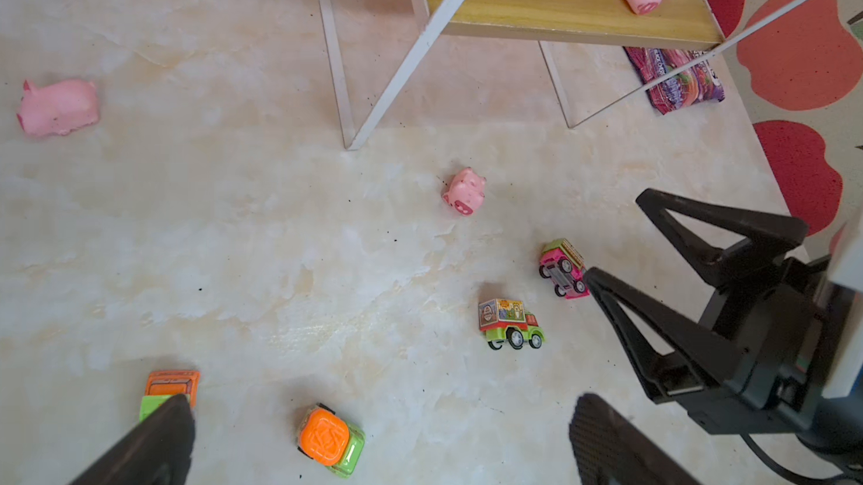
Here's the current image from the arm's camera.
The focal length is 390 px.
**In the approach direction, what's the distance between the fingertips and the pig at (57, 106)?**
19.7 cm

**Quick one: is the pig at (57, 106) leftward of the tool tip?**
Yes

